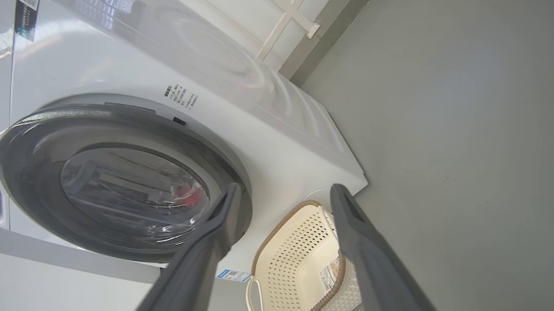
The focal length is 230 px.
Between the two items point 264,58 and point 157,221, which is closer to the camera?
point 157,221

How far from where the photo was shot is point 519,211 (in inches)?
12.62

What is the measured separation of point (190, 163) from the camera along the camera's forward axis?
39.5 centimetres

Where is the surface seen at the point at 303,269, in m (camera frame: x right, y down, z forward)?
(0.072, 0.313, 0.622)

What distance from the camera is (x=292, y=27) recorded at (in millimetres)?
1082

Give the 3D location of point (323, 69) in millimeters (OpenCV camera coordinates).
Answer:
(209, -381, 1008)

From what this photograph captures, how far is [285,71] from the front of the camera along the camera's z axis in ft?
3.759

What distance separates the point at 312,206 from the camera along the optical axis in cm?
52.4

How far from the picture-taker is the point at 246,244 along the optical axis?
25.38 inches

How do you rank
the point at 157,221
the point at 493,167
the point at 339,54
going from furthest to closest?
the point at 339,54 > the point at 157,221 > the point at 493,167

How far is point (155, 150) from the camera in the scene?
0.382 meters

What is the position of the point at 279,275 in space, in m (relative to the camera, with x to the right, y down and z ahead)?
(0.007, 0.320, 0.605)

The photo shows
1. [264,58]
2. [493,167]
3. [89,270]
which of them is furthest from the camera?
[89,270]

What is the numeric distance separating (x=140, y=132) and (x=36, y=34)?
0.178 metres

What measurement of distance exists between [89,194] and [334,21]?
103.9cm

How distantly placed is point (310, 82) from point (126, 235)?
0.906 m

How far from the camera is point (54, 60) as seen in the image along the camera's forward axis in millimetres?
302

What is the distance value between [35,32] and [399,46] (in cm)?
82.1

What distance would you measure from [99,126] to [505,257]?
0.630m

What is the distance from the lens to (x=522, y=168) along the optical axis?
1.109 feet

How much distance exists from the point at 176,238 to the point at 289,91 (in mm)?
494

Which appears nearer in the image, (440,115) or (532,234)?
(532,234)

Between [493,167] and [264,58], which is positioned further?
[264,58]
